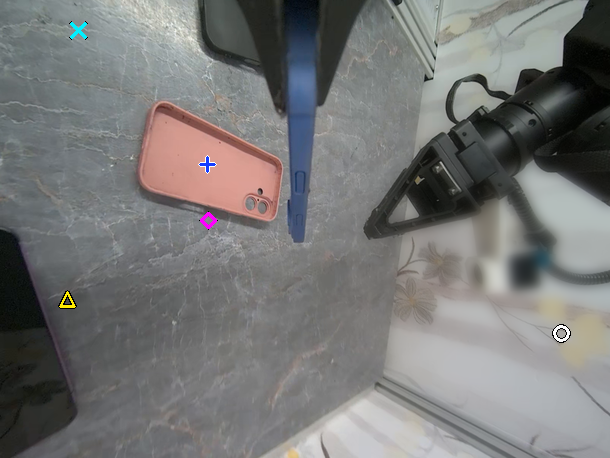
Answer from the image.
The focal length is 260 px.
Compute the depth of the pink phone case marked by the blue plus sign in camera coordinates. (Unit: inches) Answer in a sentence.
The pink phone case marked by the blue plus sign appears at a camera distance of 10.2 inches.
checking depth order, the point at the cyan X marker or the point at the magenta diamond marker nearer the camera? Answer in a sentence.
Depth-wise, of the point at the cyan X marker and the point at the magenta diamond marker, the nearer is the point at the cyan X marker.
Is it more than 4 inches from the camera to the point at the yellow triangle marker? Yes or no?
yes
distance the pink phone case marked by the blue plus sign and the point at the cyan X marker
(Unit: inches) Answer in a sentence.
The segment joining the pink phone case marked by the blue plus sign and the point at the cyan X marker has a length of 4.8 inches.
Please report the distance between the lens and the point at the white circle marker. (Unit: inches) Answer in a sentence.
The camera sees the point at the white circle marker at a depth of 18.2 inches.
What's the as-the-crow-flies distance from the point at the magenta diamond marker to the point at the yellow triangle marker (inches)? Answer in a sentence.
The direct distance between the point at the magenta diamond marker and the point at the yellow triangle marker works out to 4.9 inches.
